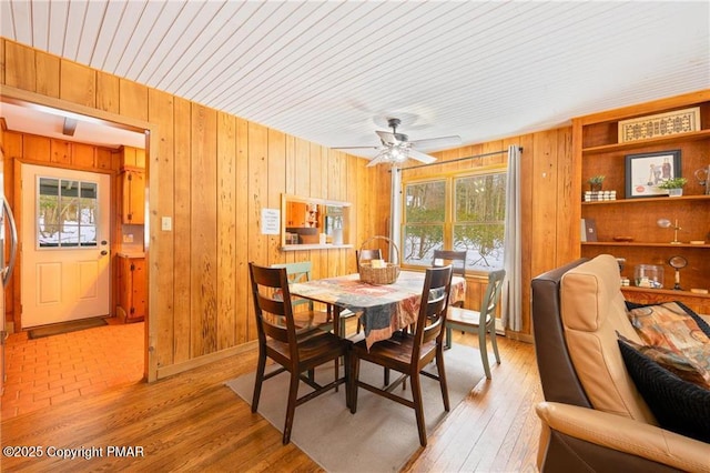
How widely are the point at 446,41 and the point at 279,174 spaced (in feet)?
7.33

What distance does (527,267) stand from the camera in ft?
11.3

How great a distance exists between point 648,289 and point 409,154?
245 centimetres

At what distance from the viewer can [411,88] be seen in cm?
243

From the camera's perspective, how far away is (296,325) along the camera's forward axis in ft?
7.82

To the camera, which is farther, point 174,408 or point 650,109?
point 650,109

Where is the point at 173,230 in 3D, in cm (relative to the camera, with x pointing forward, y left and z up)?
(263, 161, 5)

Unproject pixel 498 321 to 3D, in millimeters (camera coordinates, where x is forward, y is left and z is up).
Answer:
(3531, -1704, -1007)

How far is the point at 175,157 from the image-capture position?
2.64 metres

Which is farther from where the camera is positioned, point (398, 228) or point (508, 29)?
point (398, 228)

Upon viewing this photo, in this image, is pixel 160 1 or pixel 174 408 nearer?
pixel 160 1

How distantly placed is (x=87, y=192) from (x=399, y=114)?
4338mm

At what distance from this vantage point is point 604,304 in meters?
1.05

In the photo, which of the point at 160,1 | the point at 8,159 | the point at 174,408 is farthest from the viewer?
the point at 8,159

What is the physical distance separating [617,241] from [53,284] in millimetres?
6501

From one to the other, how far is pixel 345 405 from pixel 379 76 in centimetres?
243

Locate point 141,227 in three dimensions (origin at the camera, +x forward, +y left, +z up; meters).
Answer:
(4.34, 3.11, 0.14)

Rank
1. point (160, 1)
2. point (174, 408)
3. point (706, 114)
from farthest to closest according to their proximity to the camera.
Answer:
1. point (706, 114)
2. point (174, 408)
3. point (160, 1)

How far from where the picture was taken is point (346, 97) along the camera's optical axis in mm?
2619

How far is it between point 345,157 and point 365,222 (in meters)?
1.07

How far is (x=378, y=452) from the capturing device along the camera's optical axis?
5.47ft

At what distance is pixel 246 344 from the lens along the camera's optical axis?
3.15m

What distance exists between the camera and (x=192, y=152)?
2.75 m
